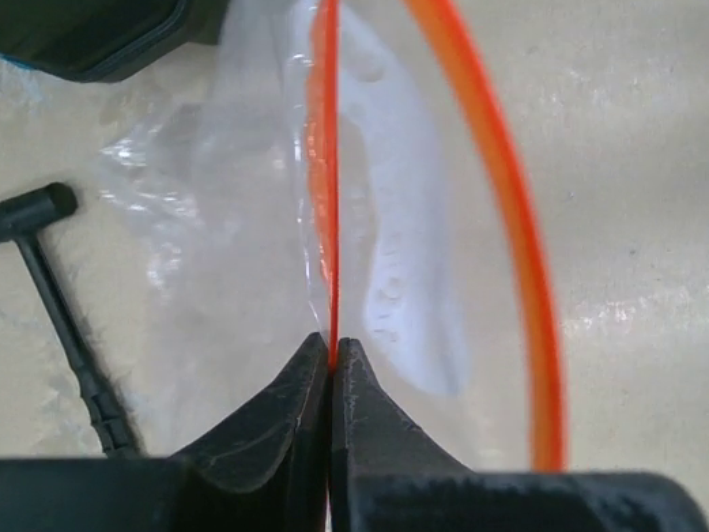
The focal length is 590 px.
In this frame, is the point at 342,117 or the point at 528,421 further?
the point at 528,421

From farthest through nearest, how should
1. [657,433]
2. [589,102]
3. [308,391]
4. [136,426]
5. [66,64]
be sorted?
[136,426] → [657,433] → [589,102] → [66,64] → [308,391]

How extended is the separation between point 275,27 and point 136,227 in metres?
0.145

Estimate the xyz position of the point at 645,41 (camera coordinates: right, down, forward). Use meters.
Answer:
(0.142, -0.109, 0.278)

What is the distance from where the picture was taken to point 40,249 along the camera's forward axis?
0.363m

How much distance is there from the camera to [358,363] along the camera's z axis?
121 millimetres

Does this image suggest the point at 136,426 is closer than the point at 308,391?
No

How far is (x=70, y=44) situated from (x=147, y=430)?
265 mm

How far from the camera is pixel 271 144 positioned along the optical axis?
32.6 cm

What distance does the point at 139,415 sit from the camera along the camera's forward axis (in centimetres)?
39.1

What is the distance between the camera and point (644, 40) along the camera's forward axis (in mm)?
278

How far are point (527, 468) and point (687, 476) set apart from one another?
0.088 meters

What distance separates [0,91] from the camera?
1.153ft

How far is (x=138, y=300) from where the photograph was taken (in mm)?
369

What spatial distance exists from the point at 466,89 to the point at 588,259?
0.111 meters

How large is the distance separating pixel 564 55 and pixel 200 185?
0.689 ft

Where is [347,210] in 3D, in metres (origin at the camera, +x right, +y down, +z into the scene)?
(-0.004, -0.031, 0.325)

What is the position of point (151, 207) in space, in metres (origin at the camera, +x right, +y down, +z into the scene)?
(-0.121, -0.035, 0.351)

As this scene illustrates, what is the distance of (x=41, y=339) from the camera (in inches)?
15.35

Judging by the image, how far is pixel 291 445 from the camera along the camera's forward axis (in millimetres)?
82

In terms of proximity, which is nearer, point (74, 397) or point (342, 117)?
point (342, 117)

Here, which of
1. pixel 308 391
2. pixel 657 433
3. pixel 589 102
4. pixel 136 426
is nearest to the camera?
pixel 308 391

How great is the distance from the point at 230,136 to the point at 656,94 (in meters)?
0.225
